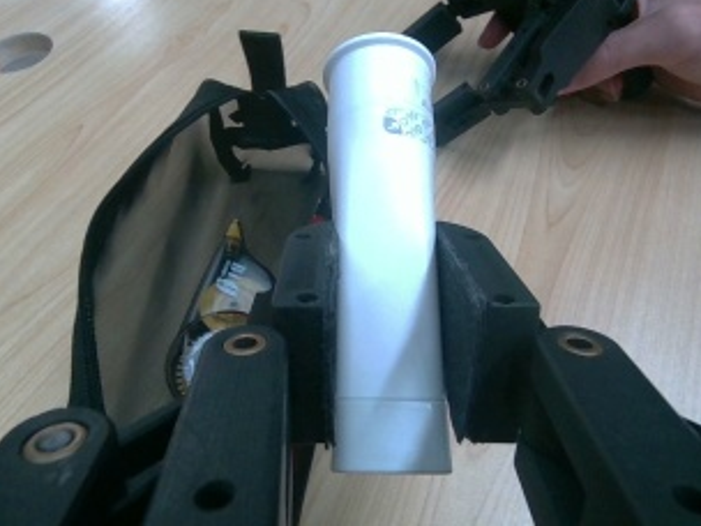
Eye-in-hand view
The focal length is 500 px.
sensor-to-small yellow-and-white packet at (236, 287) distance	230 mm
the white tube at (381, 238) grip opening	19 mm
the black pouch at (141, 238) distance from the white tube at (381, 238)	133 mm
